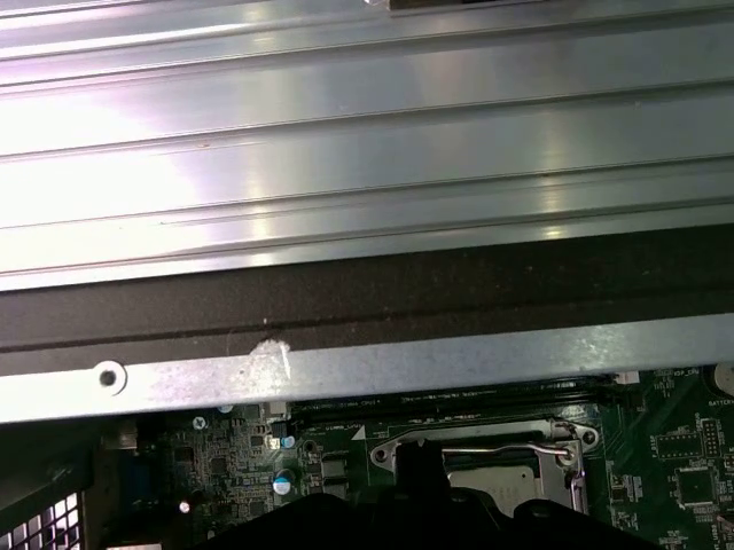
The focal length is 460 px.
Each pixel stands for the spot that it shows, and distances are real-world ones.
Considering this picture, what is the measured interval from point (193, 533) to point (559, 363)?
0.680 feet

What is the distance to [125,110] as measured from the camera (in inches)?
9.70

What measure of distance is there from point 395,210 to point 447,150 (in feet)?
0.14

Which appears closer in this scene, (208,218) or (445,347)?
(445,347)

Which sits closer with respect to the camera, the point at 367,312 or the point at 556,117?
the point at 367,312

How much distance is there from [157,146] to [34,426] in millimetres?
170

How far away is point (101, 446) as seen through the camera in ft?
0.61

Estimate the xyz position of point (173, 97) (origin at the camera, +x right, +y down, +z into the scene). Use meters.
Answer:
(-0.104, -0.101, 0.245)

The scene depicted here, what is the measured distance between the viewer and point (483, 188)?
24.2 centimetres

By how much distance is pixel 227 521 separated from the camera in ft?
0.68

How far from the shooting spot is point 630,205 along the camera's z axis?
23.9 centimetres

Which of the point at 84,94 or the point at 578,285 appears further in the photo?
the point at 84,94

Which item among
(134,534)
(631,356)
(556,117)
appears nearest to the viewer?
(631,356)

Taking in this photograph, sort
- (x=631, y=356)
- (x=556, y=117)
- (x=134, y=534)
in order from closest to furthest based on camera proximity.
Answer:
(x=631, y=356) < (x=134, y=534) < (x=556, y=117)

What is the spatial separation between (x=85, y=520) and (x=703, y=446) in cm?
26.3

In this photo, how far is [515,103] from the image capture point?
238 millimetres

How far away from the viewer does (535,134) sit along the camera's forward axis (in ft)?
0.78

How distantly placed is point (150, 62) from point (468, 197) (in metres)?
0.19

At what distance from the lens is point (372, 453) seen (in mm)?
206

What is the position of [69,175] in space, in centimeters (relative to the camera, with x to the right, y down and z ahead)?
(-16.2, -5.9, 24.7)

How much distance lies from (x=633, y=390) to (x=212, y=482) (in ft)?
0.64

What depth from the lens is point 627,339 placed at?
6.1 centimetres

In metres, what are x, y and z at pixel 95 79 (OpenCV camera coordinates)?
(-0.149, -0.113, 0.248)
